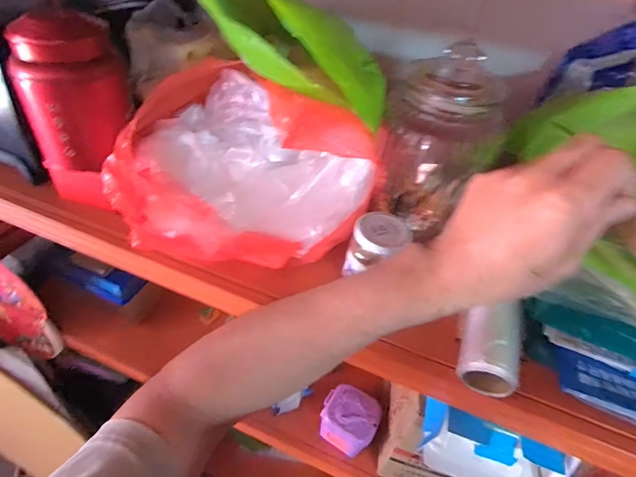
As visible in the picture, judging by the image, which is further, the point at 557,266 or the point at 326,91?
the point at 326,91

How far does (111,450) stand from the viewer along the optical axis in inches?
9.86

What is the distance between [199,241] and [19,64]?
10.52 inches

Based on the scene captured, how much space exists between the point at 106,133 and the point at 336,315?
0.398 meters

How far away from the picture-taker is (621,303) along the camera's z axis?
337 millimetres

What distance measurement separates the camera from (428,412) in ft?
1.499

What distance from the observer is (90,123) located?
439 mm

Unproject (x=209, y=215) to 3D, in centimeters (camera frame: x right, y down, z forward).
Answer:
(-12.3, -2.6, 41.3)

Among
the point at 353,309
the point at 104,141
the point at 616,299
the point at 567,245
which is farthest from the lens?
the point at 104,141

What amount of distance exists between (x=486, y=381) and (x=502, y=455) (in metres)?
0.131

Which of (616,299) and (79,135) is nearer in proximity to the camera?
(616,299)

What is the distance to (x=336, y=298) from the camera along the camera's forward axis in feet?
0.969

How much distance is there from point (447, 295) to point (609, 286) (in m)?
0.173

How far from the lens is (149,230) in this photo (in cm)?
38.3

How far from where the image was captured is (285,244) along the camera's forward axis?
43.0 cm

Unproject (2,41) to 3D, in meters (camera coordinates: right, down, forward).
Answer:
(-0.322, -0.202, 0.360)

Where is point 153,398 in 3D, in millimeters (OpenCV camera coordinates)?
(-129, 126, 285)

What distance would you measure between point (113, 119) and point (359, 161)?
33.0cm

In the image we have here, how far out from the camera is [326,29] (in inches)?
15.64

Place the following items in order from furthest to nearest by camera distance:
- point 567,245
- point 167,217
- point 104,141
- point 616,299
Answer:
point 104,141
point 167,217
point 616,299
point 567,245

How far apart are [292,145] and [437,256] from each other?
0.542ft

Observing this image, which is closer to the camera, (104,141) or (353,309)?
(353,309)

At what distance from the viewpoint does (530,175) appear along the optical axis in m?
0.249
